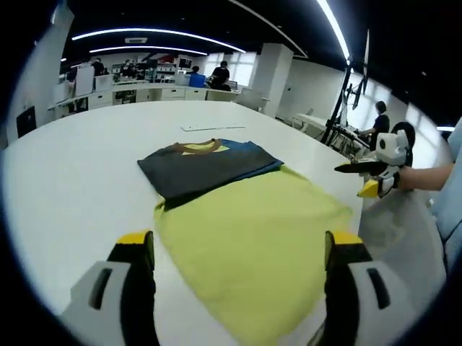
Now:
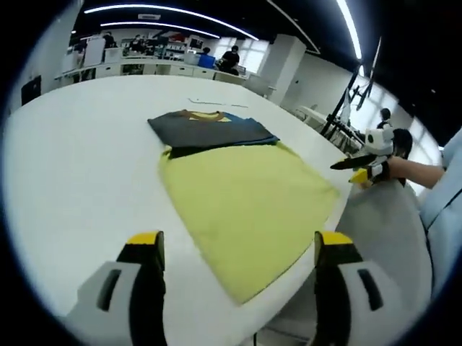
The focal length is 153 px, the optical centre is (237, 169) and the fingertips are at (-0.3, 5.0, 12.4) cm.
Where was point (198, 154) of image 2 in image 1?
[196, 199]
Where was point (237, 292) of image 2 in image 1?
[250, 343]
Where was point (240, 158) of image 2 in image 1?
[242, 194]
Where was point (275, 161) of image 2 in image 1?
[282, 190]
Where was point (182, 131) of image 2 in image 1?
[175, 173]
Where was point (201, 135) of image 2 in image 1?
[197, 174]
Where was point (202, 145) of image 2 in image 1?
[199, 188]
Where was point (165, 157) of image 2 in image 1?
[159, 211]
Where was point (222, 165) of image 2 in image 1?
[225, 210]
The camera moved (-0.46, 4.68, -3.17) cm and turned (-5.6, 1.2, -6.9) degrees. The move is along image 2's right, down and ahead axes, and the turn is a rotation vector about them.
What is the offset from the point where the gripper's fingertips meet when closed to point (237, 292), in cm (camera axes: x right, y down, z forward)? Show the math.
Match in image 1: (250, 343)
Lens distortion: too large to triangulate
Depth by eye ≈ 12.0 cm
Right of the camera ≈ 0.0 cm
Down from the camera ≈ 12.8 cm
From the fingertips = (right, down, depth) − fingertips = (0.0, 12.8, 12.0) − (-0.3, 5.0, 12.4) = (0.3, 7.8, -0.4) cm
Between the fingers? no
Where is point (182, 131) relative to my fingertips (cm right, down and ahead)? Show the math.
Match in image 1: (175, 173)
Lens distortion: too large to triangulate
Depth by eye ≈ 30.8 cm
Right of the camera ≈ -12.0 cm
Down from the camera ≈ -8.3 cm
From the fingertips = (right, down, depth) − fingertips = (-12.0, -8.3, 30.8) − (-0.3, 5.0, 12.4) = (-11.7, -13.3, 18.4) cm
Between the fingers? no
